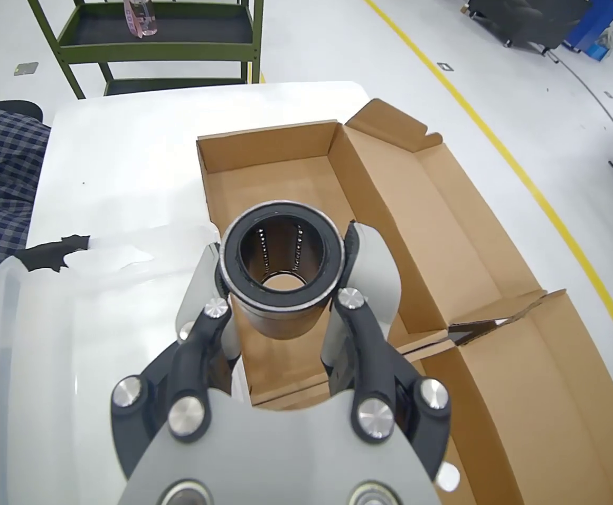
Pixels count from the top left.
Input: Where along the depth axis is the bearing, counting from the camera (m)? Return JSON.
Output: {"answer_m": 0.097}
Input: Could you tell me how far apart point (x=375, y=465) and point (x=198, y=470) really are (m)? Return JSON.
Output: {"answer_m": 0.036}
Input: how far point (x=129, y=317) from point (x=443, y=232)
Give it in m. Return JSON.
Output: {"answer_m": 0.435}
